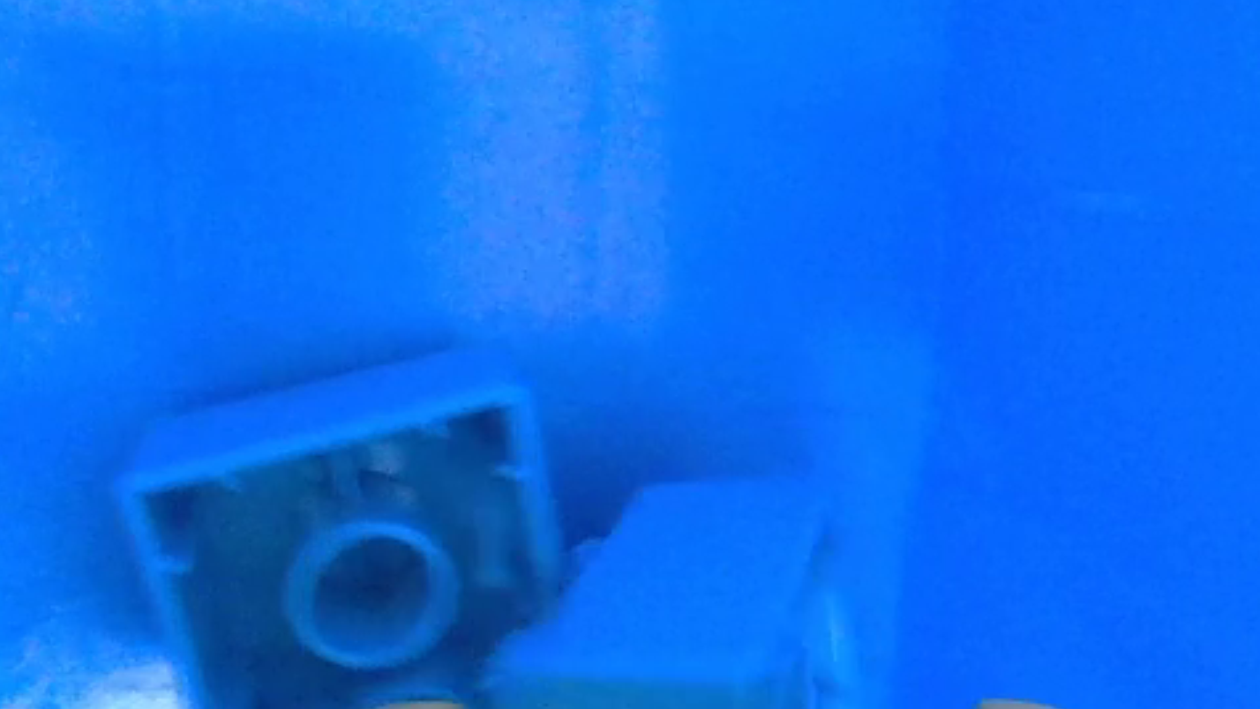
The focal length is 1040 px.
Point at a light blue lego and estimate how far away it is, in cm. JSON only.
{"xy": [348, 535], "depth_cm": 8.7}
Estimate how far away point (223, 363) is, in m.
0.10
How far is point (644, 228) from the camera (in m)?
0.11
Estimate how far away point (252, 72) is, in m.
0.10
